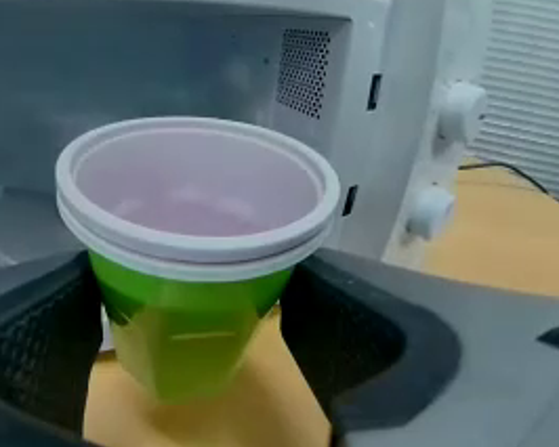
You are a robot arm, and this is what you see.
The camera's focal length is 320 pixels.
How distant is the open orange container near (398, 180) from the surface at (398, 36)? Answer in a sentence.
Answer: There isn't an open orange container in this view.
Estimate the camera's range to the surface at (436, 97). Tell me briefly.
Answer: Maybe 204 mm.
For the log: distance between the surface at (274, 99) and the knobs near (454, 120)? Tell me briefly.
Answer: About 135 mm apart.
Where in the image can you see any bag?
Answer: I can't see the bag here.
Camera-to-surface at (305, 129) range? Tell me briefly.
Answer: Approximately 225 mm.
